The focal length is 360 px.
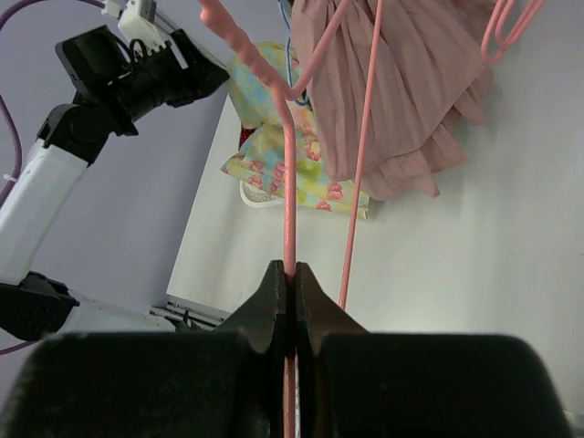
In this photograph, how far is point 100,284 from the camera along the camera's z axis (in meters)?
0.867

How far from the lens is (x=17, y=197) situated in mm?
418

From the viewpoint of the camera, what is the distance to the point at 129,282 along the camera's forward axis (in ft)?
3.028

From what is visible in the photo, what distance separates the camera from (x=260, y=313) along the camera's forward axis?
0.090 m

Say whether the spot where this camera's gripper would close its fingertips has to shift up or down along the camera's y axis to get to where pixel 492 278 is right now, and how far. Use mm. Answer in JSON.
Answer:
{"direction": "down", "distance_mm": 58}

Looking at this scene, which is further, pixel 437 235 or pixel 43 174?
pixel 437 235

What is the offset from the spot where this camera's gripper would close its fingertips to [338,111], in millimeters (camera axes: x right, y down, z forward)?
(44, -127, 198)

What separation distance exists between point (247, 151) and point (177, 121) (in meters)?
0.421

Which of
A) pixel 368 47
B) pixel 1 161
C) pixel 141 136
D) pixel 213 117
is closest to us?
pixel 368 47

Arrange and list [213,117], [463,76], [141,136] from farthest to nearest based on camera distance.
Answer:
1. [213,117]
2. [141,136]
3. [463,76]

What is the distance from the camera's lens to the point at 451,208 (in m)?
0.557

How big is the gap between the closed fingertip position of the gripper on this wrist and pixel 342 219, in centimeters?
53.3

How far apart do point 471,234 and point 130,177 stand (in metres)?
0.795

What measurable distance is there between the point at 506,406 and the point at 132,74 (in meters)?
0.554

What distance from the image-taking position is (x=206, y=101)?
108.2 cm

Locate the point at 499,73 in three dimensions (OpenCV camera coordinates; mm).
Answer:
(335, -245, 580)

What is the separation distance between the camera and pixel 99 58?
43.9cm

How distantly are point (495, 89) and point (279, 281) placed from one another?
0.612m

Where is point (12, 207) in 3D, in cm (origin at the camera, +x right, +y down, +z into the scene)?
(-33.3, -1.8, 41.5)

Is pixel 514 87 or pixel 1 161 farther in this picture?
pixel 1 161

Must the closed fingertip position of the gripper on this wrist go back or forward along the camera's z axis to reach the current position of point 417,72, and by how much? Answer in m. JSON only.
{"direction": "forward", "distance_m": 0.226}

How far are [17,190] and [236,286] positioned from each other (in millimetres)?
457

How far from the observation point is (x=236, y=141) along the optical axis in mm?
965

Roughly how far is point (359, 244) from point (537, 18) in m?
0.465

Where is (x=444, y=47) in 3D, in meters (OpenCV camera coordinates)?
(0.163, -0.192, 0.387)

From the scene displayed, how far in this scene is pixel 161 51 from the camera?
1.649 feet
